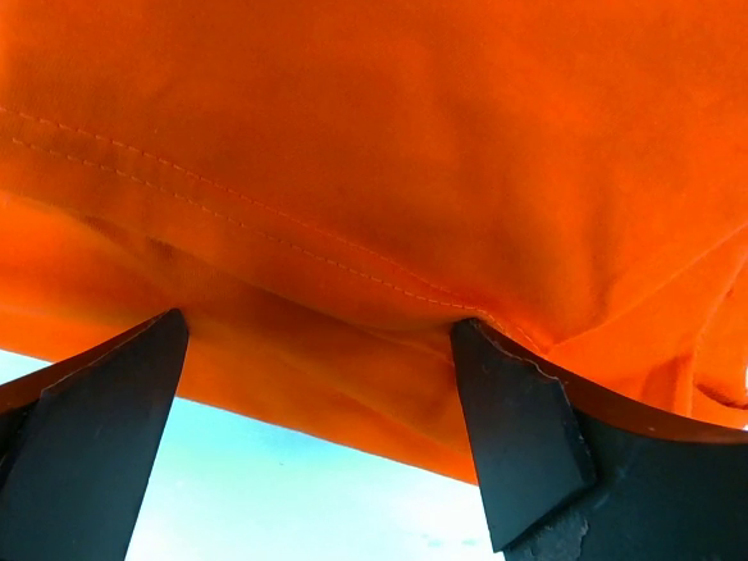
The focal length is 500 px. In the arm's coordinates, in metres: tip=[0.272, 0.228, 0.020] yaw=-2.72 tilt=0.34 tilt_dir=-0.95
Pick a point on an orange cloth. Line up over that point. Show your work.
Orange cloth: at (333, 155)
Spot straight below the gripper: (317, 327)
Offset right in the image ≈ 0.006 m
Offset up in the image ≈ 0.054 m
Image right, in the arm's axes = (cos(yaw), sin(yaw)) = (cos(-2.72), sin(-2.72)) = (-0.912, -0.409)
Image up, in the arm's axes = (-sin(yaw), cos(yaw)) = (0.409, -0.912)
Move = offset right * image right + offset up * image up = 0.006 * (-0.912, -0.409) + 0.054 * (0.409, -0.912) = (0.017, -0.052) m
New position = tip + move = (0.272, 0.228) + (0.017, -0.052) = (0.289, 0.176) m
Distance to move = sqrt(0.017^2 + (-0.052)^2) = 0.055 m
Lined up to begin with (within 0.02 m)? 0.055 >= 0.02, so no
